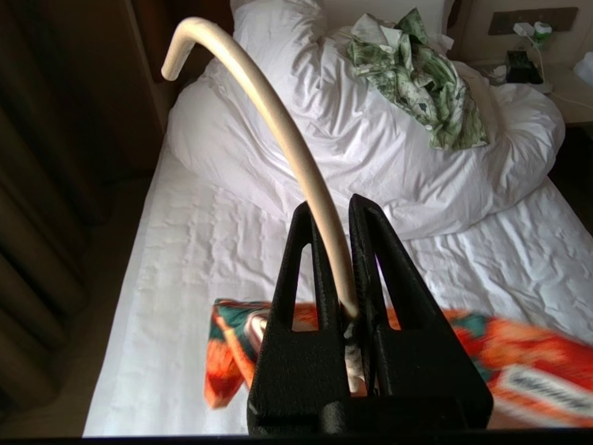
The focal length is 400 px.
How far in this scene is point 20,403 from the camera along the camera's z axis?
1.386 m

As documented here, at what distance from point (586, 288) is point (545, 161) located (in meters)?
0.371

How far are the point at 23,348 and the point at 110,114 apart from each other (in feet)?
3.656

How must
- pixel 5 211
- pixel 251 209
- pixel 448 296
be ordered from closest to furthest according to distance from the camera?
pixel 448 296, pixel 251 209, pixel 5 211

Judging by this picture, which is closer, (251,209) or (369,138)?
(369,138)

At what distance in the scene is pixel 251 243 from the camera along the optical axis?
104.5 cm

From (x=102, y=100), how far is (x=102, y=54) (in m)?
0.216

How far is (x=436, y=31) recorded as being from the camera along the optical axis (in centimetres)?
148.5

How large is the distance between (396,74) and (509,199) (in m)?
0.447

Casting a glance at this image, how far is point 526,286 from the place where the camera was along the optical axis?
90.2 centimetres

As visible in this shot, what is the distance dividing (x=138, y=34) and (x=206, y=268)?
861 mm

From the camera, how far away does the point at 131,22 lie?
130.3cm

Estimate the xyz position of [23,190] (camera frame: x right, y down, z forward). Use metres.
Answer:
(-1.068, -0.124, 1.568)

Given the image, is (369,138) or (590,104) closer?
(369,138)

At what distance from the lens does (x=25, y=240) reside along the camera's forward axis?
1.418m

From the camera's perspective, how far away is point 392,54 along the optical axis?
923mm

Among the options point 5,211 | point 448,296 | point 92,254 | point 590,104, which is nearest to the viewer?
point 448,296

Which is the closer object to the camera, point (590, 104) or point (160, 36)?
point (160, 36)

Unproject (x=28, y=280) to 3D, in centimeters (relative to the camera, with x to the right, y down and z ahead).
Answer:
(-101.5, 22.1, 151.0)

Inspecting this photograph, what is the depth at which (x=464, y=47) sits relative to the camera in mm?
1783

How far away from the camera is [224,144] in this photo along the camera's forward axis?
1.122 meters

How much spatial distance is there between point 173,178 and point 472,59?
4.724 ft

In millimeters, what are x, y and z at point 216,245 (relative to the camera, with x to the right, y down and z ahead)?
(-210, 61, 1046)
